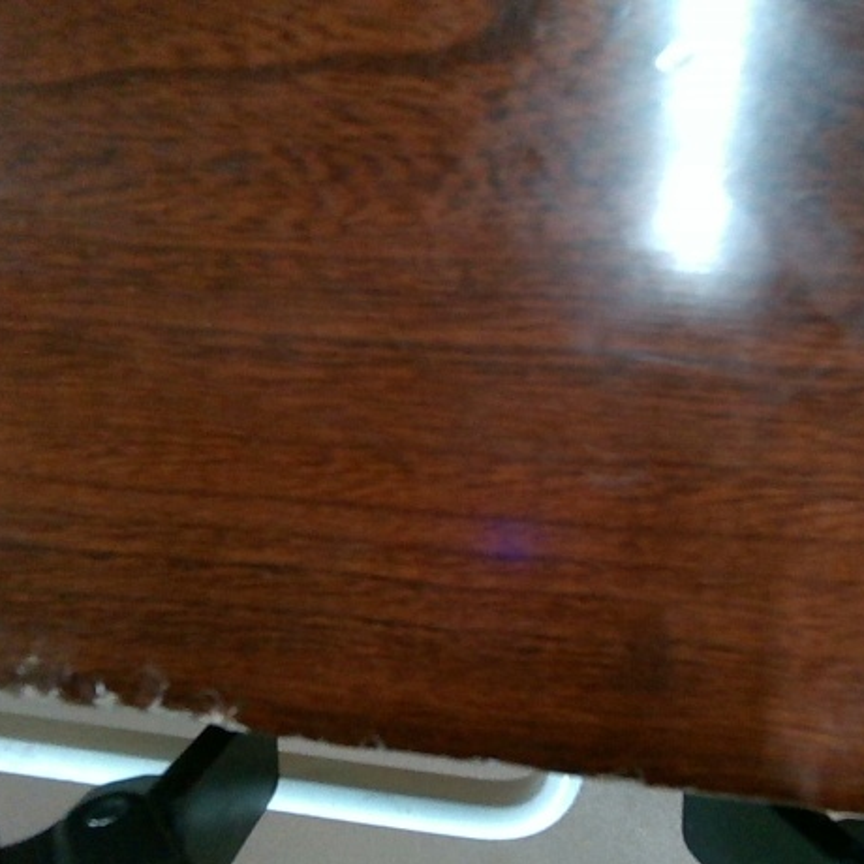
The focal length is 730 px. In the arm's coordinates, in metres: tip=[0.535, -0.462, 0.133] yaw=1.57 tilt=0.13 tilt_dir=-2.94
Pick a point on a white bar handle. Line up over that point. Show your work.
White bar handle: at (397, 806)
Where the gripper would land: (489, 734)
Gap right in the image ≈ -0.018 m
Gap up in the image ≈ -0.011 m
Image right, in the arm's axes = (cos(yaw), sin(yaw)) = (cos(1.57), sin(1.57)) = (0.001, 1.000)
Image up, in the arm's axes = (-sin(yaw), cos(yaw)) = (-1.000, 0.001)
Move = gap right × image right + gap up × image up = -0.018 × (0.001, 1.000) + (-0.011) × (-1.000, 0.001) = (0.011, -0.018) m
Goal = tip + move = (0.535, -0.462) + (0.011, -0.018) = (0.546, -0.480) m
Distance to move = √(0.011² + (-0.018)²) = 0.021 m
Lined up to begin with (within 0.02 m)? 0.021 ≥ 0.02, so no
